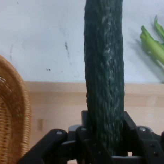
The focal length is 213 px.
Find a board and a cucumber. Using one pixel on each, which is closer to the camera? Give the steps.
Board: pixel (54, 109), depth ≈ 38.1 cm
Cucumber: pixel (104, 80), depth ≈ 14.5 cm
Comparison: 14.5 < 38.1
Closer to the camera: cucumber
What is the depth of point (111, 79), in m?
0.146
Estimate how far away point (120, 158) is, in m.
0.110
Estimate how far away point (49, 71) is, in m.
0.414
